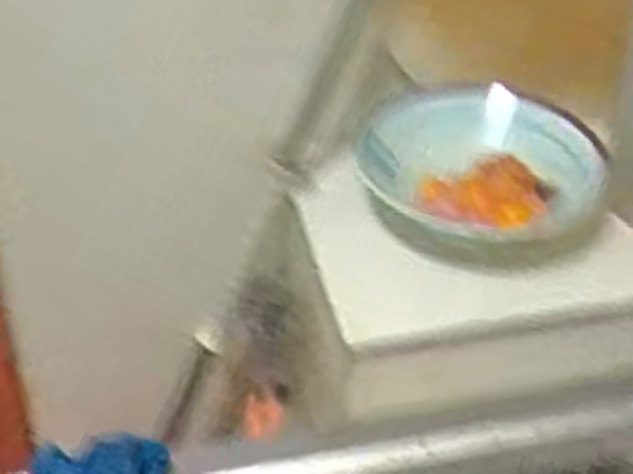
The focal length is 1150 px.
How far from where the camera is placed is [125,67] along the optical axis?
43.29 inches

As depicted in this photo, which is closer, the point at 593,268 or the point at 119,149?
the point at 593,268

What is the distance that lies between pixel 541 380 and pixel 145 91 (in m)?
0.472

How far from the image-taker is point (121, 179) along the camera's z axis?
120.9 cm

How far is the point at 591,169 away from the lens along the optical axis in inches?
36.36

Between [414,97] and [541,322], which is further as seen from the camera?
[414,97]

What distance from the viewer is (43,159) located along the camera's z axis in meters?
1.237

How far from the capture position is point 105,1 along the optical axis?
1051 mm

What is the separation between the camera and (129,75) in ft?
3.626

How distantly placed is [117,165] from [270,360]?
1.094ft

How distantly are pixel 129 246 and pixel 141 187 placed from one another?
83 mm

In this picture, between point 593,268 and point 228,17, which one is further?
point 228,17

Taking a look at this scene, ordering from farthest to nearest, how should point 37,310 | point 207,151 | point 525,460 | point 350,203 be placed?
point 37,310 > point 207,151 > point 350,203 > point 525,460

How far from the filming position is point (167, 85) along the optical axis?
1092 mm

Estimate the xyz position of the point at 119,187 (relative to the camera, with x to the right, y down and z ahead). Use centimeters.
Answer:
(-20.4, -5.1, 121.7)

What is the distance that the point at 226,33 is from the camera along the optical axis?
1.006 m

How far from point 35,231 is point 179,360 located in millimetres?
213

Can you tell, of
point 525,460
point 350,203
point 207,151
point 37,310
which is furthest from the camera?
point 37,310

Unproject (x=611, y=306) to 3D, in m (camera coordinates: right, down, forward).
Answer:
(0.234, 0.055, 0.895)

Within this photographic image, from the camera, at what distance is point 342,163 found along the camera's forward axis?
37.38 inches

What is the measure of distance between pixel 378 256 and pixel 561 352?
6.93 inches

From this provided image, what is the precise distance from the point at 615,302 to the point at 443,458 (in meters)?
0.186

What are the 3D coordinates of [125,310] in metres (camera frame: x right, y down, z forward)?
(-0.211, 0.082, 1.286)
